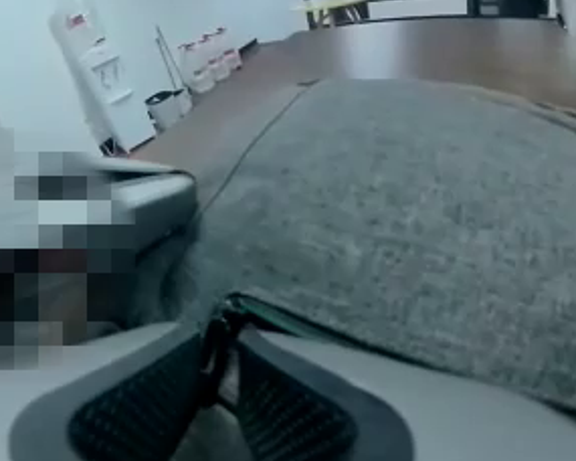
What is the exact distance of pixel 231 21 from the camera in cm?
302.0

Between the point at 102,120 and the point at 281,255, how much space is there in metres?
2.556

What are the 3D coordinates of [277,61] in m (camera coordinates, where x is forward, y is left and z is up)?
(0.691, 0.013, 0.420)

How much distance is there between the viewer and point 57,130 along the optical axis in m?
1.693

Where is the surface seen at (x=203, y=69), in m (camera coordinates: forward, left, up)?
(2.704, 0.822, 1.621)

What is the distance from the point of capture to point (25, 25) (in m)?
1.178

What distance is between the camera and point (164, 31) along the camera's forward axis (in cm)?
230.6

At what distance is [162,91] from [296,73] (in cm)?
220.5

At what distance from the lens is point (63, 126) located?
173.3 cm

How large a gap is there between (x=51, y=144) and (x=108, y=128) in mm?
529

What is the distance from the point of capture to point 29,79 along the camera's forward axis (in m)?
1.359

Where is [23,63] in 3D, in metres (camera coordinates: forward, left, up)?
(1.272, 1.656, 1.019)

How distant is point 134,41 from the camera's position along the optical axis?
6.795 ft

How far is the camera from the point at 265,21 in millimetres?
3555

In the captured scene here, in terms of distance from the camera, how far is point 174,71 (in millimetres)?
2539
